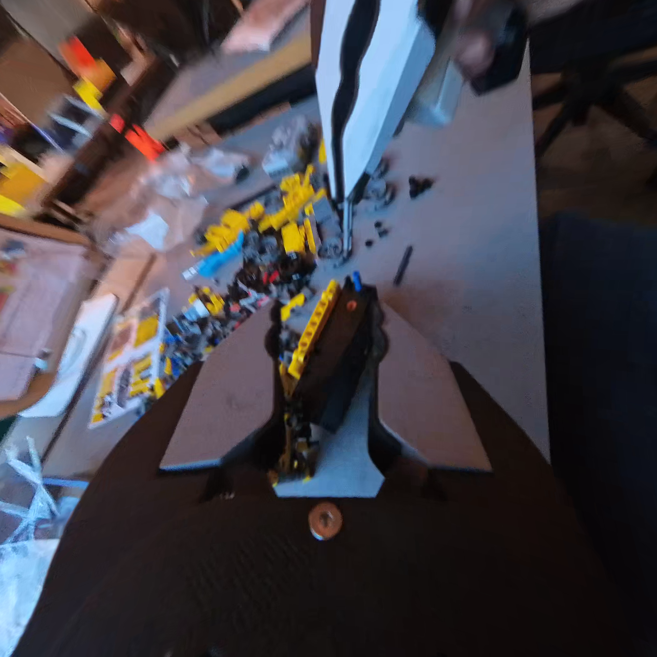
What's the camera's distance to the thin grey axle near [346, 227]?

Around 14.6 cm.

What's the camera's distance to the spot at pixel [589, 235]?

Around 28.7 cm.

What's the camera's distance to the spot at pixel [74, 119]?

Around 146.7 cm.

What's the camera's distance to the spot at pixel [56, 298]?

Around 41.5 cm.

What's the camera's distance to the spot at pixel [35, 284]?

Around 41.2 cm.

What's the camera's distance to the spot at pixel [5, 187]?

Around 132.5 cm.

the depth at the spot at pixel [41, 504]?

Around 27.1 cm.

